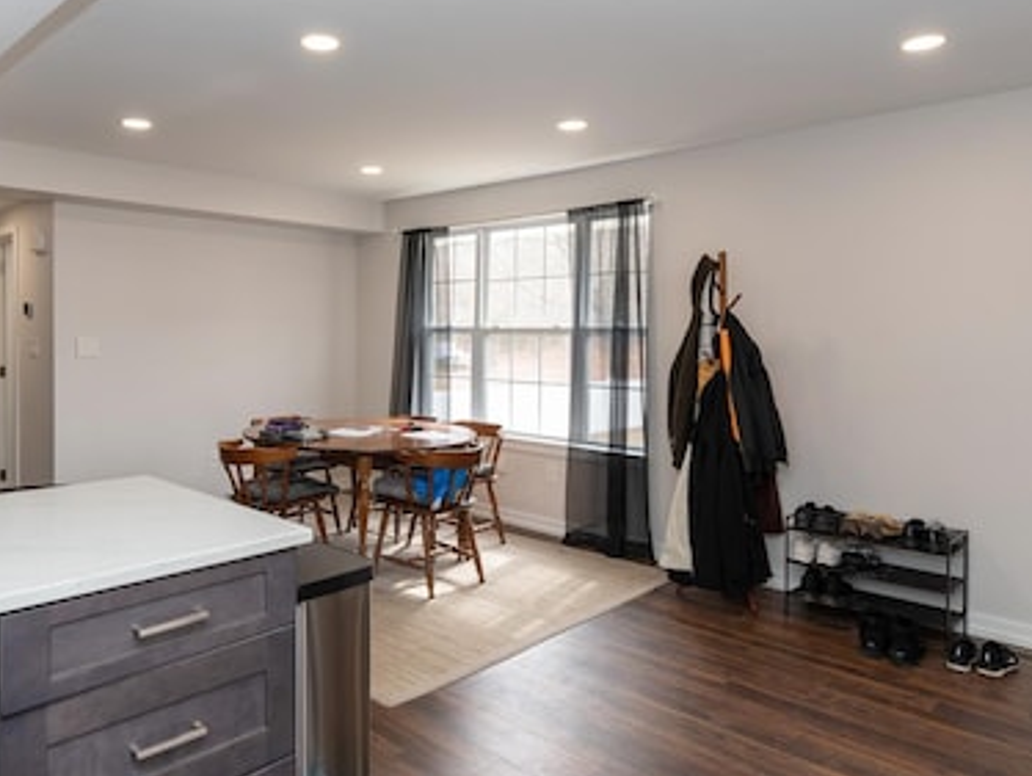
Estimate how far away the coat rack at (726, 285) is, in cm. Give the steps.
Edges: (726, 250), (730, 309)
Actual size ≈ 31.7 cm
Apparent size = √((730 − 726)² + (309 − 250)²) = 59 px
Focal length ≈ 790 px
Distance = focal length × actual size / apparent size = 790 × 31.7 / 59 = 424.5 cm
